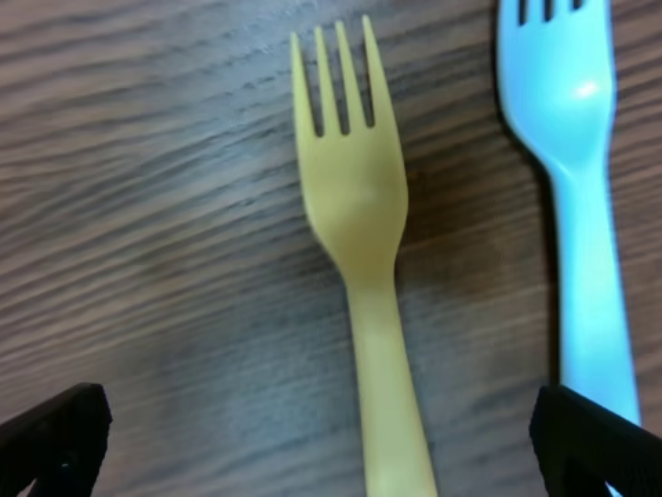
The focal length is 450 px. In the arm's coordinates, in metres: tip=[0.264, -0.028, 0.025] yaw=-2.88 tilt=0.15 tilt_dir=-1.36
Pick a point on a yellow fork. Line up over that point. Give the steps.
Yellow fork: pixel (352, 171)
Where the gripper would land: (312, 335)
Gap right in the image ≈ 0.010 m
Gap up in the image ≈ 0.047 m
Image right, in the arm's axes = (cos(yaw), sin(yaw)) = (cos(-2.88), sin(-2.88)) = (-0.966, -0.259)
Image up, in the arm's axes = (-sin(yaw), cos(yaw)) = (0.259, -0.966)
Move = gap right * image right + gap up * image up = 0.010 * (-0.966, -0.259) + 0.047 * (0.259, -0.966) = (0.003, -0.048) m
Goal = tip + move = (0.264, -0.028) + (0.003, -0.048) = (0.267, -0.076) m
Distance to move = sqrt(0.003^2 + (-0.048)^2) = 0.048 m
Lined up before the move (within 0.02 m)? 0.048 >= 0.02, so no
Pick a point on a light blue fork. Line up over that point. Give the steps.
Light blue fork: pixel (557, 50)
Where the gripper would land: (312, 335)
Gap right in the image ≈ 0.055 m
Gap up in the image ≈ 0.075 m
Image right, in the arm's axes = (cos(yaw), sin(yaw)) = (cos(-2.88), sin(-2.88)) = (-0.966, -0.259)
Image up, in the arm's axes = (-sin(yaw), cos(yaw)) = (0.259, -0.966)
Move = gap right * image right + gap up * image up = 0.055 * (-0.966, -0.259) + 0.075 * (0.259, -0.966) = (-0.034, -0.087) m
Goal = tip + move = (0.264, -0.028) + (-0.034, -0.087) = (0.230, -0.115) m
Distance to move = sqrt((-0.034)^2 + (-0.087)^2) = 0.093 m
Lined up before the move (within 0.02 m)? 0.093 >= 0.02, so no
